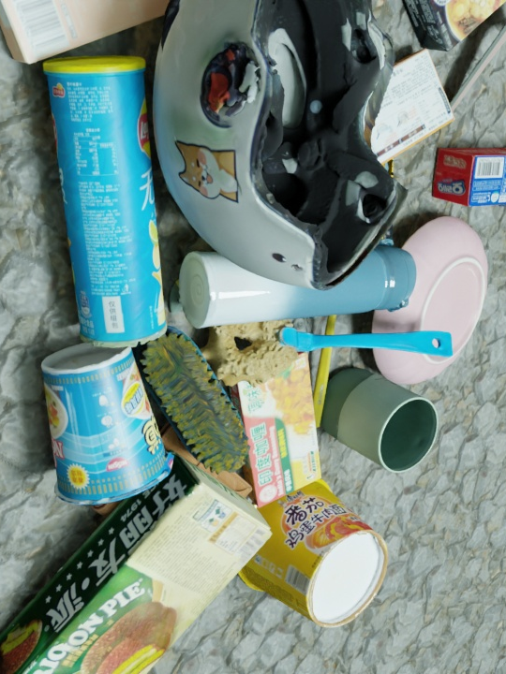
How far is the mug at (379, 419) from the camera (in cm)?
90.1
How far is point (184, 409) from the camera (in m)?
0.72
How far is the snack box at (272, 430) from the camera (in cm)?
85.3
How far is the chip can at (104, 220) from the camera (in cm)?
65.2
